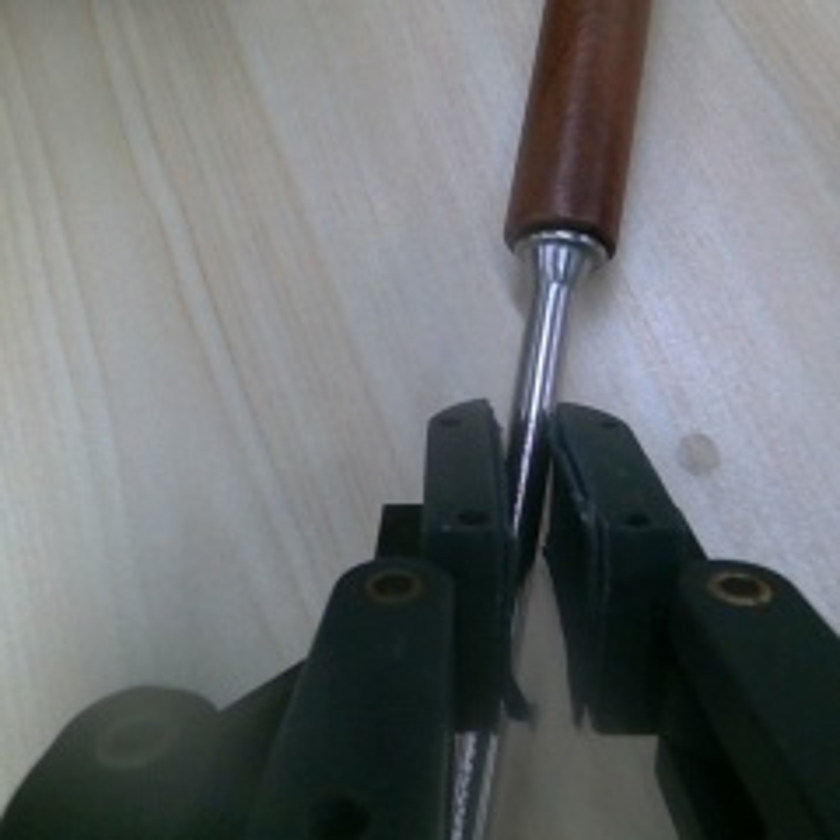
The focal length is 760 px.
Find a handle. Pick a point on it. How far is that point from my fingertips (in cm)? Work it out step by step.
Where the fingertips would meet: at (516, 476), depth ≈ 11.2 cm
Handle: at (568, 183), depth ≈ 11.3 cm
Forward = object depth - fingertip depth = 11.3 - 11.2 = 0.1 cm
Right of the fingertips ≈ 0.8 cm
Down from the fingertips ≈ -4.3 cm
Distance = √(forward² + right² + down²) = √(0.1² + 0.8² + (-4.3)²) = 4.4 cm
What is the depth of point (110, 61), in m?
0.152
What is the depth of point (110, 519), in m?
0.128
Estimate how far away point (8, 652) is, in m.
0.126
